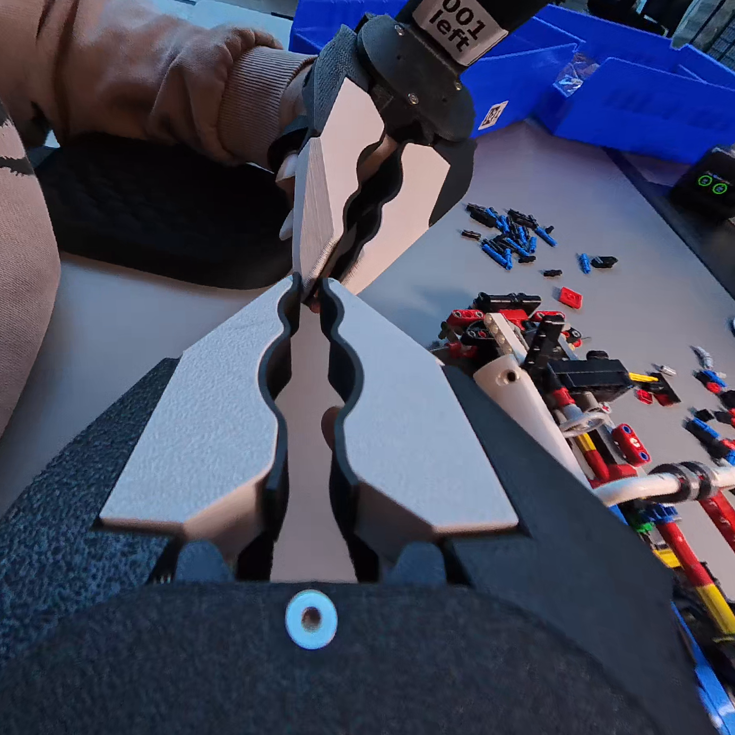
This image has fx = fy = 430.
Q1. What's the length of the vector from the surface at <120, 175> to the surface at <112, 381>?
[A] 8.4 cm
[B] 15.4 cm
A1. B

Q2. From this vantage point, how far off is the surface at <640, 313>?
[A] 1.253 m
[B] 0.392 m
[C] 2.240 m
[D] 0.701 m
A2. B

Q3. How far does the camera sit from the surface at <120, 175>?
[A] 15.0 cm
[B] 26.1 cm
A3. B

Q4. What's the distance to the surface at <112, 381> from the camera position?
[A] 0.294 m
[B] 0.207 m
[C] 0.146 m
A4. B

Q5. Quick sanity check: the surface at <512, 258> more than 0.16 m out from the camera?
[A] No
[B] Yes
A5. B

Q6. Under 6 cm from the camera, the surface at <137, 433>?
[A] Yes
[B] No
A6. B

